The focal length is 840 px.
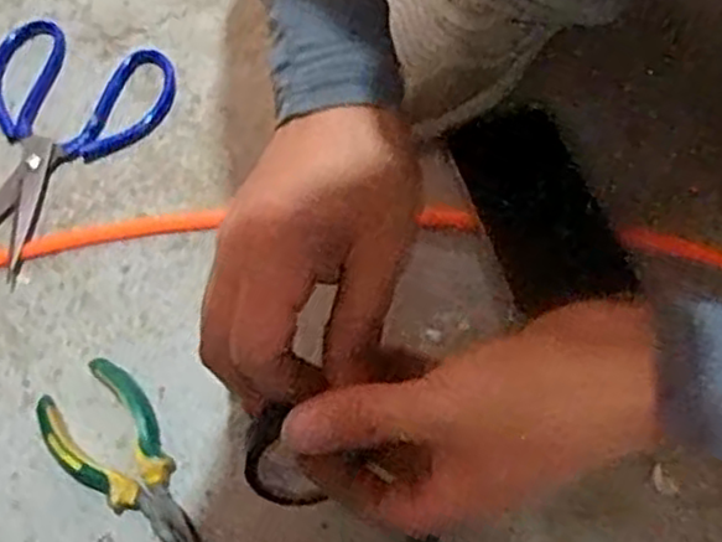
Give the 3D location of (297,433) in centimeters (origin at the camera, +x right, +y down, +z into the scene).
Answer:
(-2.5, 6.5, 33.4)

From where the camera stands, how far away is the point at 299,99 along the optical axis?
367mm

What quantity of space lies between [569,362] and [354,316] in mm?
98

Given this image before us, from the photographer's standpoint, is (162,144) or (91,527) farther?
(162,144)

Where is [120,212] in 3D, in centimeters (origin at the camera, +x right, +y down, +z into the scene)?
(-16.5, -4.0, 57.7)

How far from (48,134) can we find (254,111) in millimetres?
147

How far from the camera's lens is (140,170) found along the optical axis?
0.589 meters

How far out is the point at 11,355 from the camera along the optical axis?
0.542 metres

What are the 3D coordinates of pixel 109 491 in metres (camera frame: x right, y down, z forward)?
(-0.148, 0.130, 0.494)

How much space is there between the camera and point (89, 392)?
53.4 cm

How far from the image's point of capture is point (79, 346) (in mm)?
545

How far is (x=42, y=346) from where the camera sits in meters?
0.545

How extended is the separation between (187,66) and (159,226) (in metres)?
0.129

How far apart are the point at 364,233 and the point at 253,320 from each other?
0.059 m

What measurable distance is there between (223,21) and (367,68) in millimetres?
305

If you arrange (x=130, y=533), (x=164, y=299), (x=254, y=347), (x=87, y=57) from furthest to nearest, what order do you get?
(x=87, y=57)
(x=164, y=299)
(x=130, y=533)
(x=254, y=347)

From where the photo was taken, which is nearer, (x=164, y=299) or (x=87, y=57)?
(x=164, y=299)

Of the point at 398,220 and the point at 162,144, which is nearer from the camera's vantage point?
the point at 398,220

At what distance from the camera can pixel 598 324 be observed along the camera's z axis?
31.0 centimetres

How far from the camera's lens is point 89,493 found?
507 mm

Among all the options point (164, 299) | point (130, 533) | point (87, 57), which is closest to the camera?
point (130, 533)

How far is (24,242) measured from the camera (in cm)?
56.7
